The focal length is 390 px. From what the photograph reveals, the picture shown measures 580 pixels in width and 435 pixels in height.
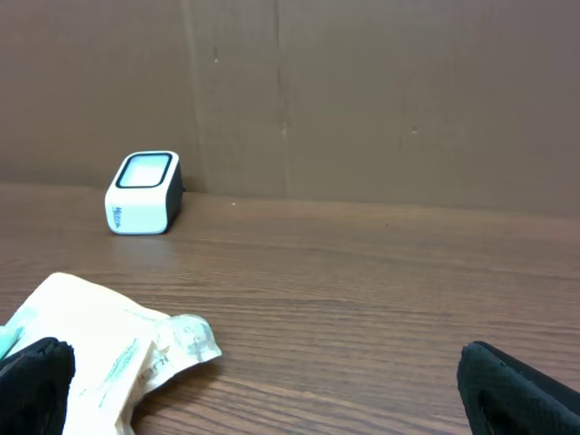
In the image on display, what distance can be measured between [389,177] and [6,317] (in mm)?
524

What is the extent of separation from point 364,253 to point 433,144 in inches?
7.99

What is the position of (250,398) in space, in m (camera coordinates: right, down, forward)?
(-0.031, 0.140, 0.303)

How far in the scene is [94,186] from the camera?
745mm

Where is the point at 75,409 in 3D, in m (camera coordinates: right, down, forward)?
(-0.147, 0.131, 0.261)

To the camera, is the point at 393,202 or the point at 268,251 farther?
the point at 393,202

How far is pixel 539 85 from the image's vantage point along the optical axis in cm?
50.7

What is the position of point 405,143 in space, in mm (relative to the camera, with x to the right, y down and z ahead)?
(168, -109, 579)

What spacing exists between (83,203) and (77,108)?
0.182m

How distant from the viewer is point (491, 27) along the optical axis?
0.493 m

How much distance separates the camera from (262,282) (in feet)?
1.449

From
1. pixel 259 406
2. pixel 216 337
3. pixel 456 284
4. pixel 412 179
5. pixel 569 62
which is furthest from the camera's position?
pixel 412 179

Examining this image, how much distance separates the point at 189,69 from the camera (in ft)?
2.007

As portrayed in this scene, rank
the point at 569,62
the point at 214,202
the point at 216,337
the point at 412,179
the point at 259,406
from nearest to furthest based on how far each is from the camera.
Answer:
the point at 259,406 → the point at 216,337 → the point at 569,62 → the point at 412,179 → the point at 214,202

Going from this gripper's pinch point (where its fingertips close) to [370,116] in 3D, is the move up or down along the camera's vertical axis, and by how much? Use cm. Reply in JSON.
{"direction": "up", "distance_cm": 18.1}

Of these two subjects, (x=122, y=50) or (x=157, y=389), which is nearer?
(x=157, y=389)

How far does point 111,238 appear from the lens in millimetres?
549

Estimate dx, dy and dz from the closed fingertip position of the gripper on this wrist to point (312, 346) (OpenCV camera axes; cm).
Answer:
(2.4, 8.1, 25.7)

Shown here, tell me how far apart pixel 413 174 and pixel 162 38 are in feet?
1.448

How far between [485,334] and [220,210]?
406 millimetres

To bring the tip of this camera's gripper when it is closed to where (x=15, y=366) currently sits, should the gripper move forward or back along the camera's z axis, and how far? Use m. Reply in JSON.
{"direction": "back", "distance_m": 0.023}

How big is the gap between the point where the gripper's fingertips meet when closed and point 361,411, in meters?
0.231

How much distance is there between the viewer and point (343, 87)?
1.857 feet

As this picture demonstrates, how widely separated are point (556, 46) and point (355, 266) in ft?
1.190

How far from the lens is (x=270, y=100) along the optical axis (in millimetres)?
600

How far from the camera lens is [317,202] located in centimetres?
63.7
